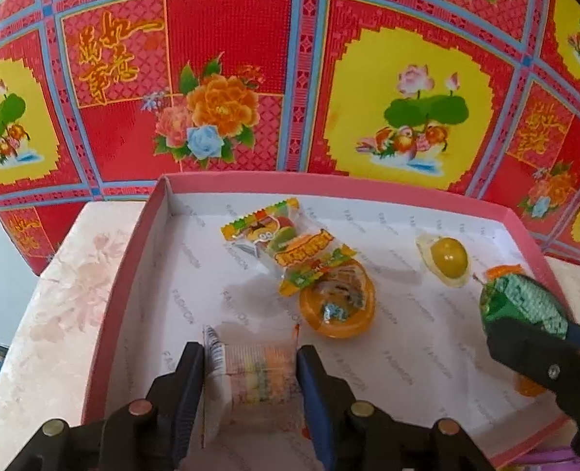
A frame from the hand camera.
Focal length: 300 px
In this photo, does point 51,352 lie less than 20cm from the point the shot was taken from?
A) No B) Yes
-> B
Estimate how far from the lens point 28,348 is.
A) 10.1cm B) 5.3cm
-> A
Tell me if point 453,313 is farther away than point 71,200.
A) No B) Yes
-> A
please estimate depth for point 309,196
A) 35.9cm B) 66.7cm C) 19.4cm D) 123.7cm
-> C
what depth is point 357,80 at
A) 15.2cm B) 28.4cm C) 8.1cm
-> A
Depth estimate for point 78,283, please.
A) 13.7cm B) 7.1cm C) 3.6cm
-> A
